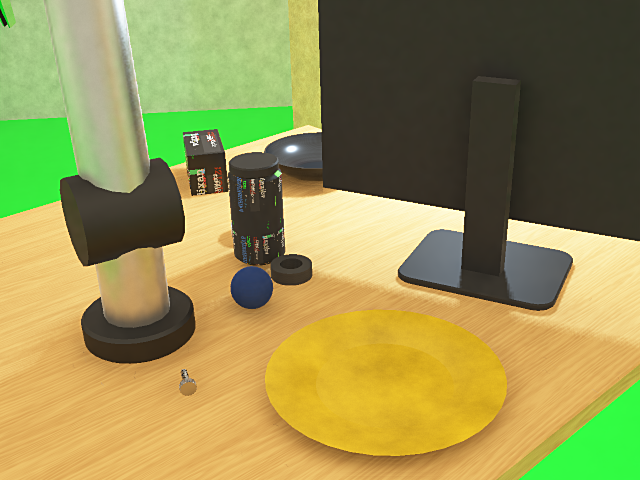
distant one of the spot at (479, 221), the box @ (205, 162) ... the box @ (205, 162)
the ball @ (251, 287) depth estimate ... 1011 millimeters
the jar @ (256, 207) depth from viewpoint ... 1105 millimeters
the spot at (8, 50) minus the spot at (488, 386) depth ... 3240 millimeters
depth to the spot at (350, 297) ... 1065 millimeters
the spot at (505, 168) compared to the spot at (407, 227), nearer ... the spot at (505, 168)
viewer distance to the spot at (324, 194) ... 1383 millimeters
